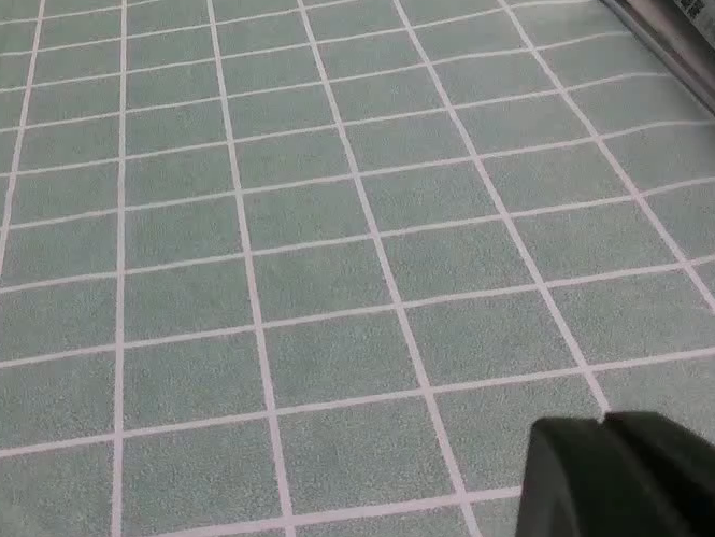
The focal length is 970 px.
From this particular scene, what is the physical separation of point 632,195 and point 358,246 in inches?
4.07

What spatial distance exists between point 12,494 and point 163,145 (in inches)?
7.52

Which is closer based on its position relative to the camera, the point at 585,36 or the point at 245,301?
the point at 245,301

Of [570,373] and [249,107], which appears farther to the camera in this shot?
[249,107]

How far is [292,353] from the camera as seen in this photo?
0.328 metres

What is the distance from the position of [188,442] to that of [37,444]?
50mm

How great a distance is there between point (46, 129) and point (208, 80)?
83mm

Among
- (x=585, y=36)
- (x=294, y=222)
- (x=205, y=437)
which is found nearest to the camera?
(x=205, y=437)

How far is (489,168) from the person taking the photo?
0.399m

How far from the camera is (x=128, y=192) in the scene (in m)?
0.407

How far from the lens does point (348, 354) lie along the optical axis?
12.82 inches

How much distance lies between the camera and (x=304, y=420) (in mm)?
306

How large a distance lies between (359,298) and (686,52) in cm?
20.2

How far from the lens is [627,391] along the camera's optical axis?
0.307 metres

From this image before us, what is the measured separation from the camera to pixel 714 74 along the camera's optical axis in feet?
1.409

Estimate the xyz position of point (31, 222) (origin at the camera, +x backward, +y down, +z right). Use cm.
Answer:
(-39.7, -1.9, -13.7)

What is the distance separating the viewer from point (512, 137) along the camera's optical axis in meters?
0.415

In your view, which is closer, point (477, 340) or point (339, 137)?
point (477, 340)

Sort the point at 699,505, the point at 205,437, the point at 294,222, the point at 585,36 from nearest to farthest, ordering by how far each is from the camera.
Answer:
the point at 699,505 → the point at 205,437 → the point at 294,222 → the point at 585,36

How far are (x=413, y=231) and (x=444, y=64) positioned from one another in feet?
0.410

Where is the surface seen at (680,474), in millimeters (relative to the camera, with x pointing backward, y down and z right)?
(-101, 20, 31)

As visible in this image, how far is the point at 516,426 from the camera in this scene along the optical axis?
0.299m

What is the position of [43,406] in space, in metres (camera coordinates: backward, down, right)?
(-0.317, 0.046, -0.105)
